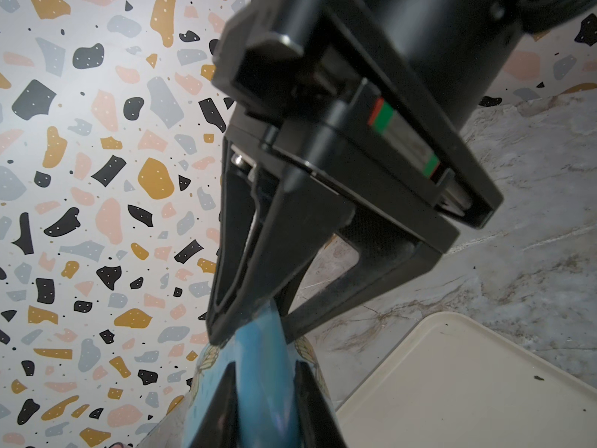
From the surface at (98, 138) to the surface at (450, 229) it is forty-nine centimetres.
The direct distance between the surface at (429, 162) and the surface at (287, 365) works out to seven centimetres.
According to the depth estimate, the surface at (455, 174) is eight centimetres from the camera.
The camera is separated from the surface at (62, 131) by thirty-five centimetres.
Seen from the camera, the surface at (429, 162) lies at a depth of seven centimetres.
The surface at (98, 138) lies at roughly thirty-eight centimetres from the camera.
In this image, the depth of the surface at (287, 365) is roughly eight centimetres.
